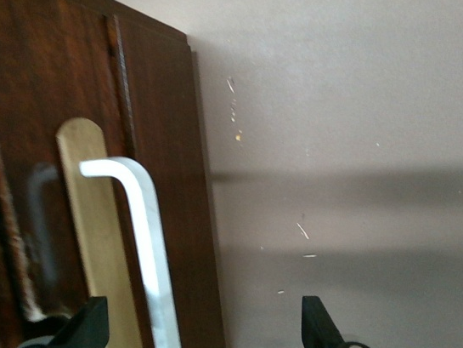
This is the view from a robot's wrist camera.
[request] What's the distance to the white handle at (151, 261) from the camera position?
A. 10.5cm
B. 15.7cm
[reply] B
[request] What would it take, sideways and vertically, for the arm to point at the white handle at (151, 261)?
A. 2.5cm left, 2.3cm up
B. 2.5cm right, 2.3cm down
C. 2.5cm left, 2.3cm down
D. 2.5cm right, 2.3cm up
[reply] A
